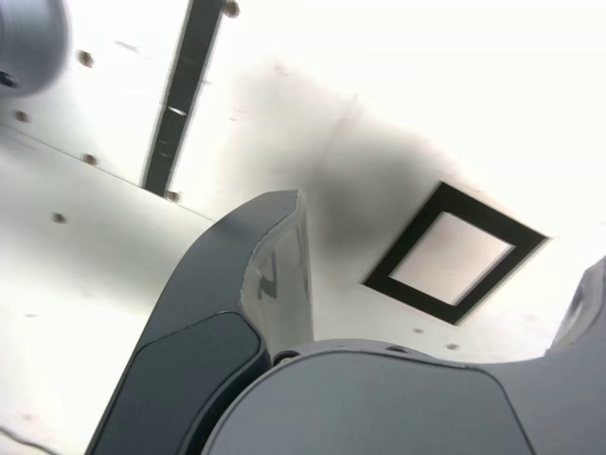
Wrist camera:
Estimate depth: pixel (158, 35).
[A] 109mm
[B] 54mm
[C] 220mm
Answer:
[C] 220mm
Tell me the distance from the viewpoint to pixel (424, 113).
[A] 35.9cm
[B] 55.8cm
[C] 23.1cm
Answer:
[C] 23.1cm
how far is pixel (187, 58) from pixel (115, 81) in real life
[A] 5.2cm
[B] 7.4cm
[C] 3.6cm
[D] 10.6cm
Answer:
[A] 5.2cm
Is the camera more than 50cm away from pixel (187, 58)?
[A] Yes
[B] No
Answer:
[B] No
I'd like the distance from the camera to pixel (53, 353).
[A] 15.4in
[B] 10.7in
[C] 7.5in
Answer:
[A] 15.4in
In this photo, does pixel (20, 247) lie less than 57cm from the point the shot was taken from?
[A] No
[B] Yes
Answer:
[B] Yes
